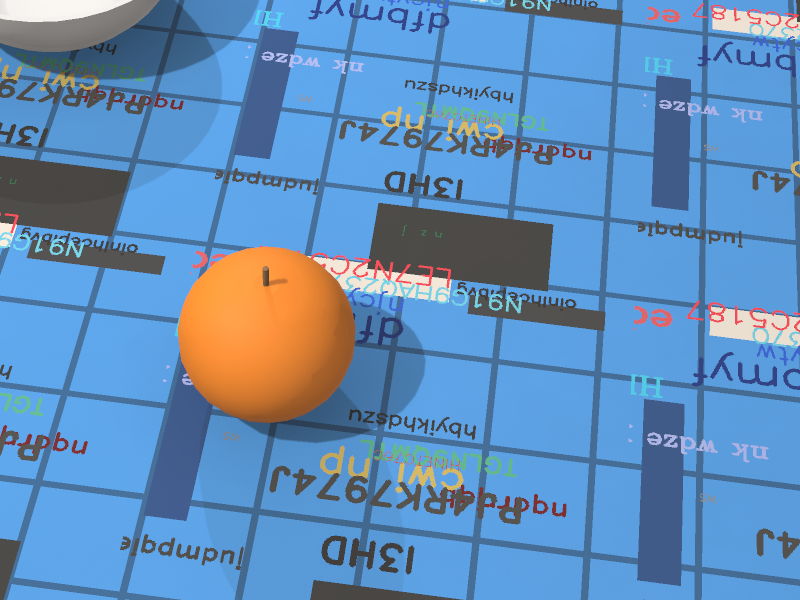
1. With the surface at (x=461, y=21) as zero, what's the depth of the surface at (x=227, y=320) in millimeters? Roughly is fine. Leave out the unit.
-206
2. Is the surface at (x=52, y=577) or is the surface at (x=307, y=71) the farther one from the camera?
surface at (x=307, y=71)
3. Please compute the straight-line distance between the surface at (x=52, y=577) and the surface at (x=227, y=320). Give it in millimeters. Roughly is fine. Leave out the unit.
124
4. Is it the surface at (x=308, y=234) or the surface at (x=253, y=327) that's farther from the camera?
surface at (x=308, y=234)
